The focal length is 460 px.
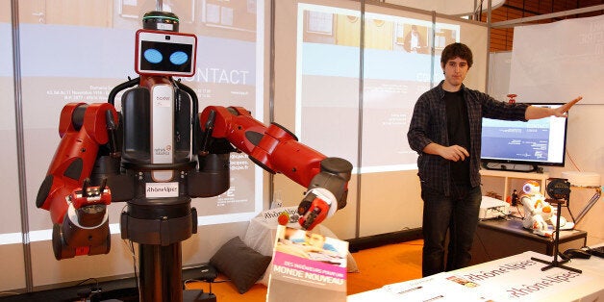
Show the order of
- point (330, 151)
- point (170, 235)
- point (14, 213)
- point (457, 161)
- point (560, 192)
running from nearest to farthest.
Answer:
point (170, 235) → point (560, 192) → point (457, 161) → point (14, 213) → point (330, 151)

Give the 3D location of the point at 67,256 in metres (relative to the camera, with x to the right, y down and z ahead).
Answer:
(-0.75, 0.34, 1.48)

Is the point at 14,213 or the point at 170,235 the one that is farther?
the point at 14,213

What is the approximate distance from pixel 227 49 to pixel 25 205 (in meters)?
1.79

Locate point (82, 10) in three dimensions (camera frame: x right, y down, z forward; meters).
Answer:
(-1.48, -0.95, 3.13)

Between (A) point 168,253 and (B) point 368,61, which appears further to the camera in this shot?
(B) point 368,61

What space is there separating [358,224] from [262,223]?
119 centimetres

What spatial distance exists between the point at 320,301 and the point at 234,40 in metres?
2.86

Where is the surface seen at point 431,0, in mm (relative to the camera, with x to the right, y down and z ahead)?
(1489, -1732, 5352)

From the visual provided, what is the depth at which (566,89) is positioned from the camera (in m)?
4.43

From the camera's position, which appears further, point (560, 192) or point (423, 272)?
point (423, 272)

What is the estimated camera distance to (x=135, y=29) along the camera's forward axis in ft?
10.9

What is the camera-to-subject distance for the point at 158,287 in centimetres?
174

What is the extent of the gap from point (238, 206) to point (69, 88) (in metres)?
1.51

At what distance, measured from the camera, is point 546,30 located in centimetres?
460

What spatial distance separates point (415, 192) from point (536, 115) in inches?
92.3

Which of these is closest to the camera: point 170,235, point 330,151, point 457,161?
point 170,235

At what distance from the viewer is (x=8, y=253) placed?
3.05m

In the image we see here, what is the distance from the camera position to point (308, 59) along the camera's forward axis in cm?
402

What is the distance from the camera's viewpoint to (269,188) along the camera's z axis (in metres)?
3.93

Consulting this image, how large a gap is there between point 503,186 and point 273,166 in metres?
3.84

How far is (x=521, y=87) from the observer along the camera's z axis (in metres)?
4.82

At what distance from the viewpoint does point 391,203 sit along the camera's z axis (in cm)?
468
